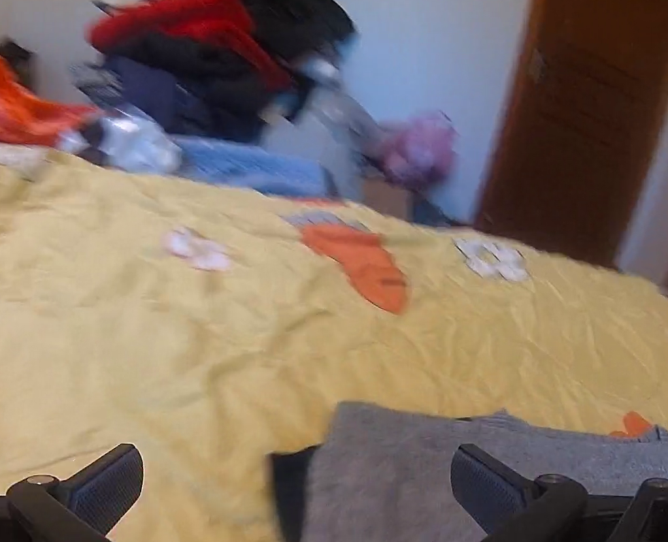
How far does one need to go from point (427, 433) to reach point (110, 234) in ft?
1.020

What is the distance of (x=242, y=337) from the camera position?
0.328m

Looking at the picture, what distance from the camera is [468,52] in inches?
79.98

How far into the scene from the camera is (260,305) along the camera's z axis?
0.366 m

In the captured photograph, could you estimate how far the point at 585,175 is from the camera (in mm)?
2214

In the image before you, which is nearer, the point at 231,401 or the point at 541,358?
the point at 231,401

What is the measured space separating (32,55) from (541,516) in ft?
8.884

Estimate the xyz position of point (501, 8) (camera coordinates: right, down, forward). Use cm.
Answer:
(77.8, -122.5, 193.1)

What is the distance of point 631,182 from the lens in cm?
221.7

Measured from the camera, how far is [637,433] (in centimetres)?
33.5

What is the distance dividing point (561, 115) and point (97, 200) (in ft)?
7.300

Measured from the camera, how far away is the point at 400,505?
218mm

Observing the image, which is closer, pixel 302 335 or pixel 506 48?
pixel 302 335

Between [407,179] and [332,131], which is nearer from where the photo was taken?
[332,131]

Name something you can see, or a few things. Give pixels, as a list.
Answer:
- grey garment [633, 485]

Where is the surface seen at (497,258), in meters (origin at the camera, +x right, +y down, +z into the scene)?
(0.199, -0.018, 0.572)

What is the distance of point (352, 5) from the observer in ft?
6.392

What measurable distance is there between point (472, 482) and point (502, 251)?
1.716ft
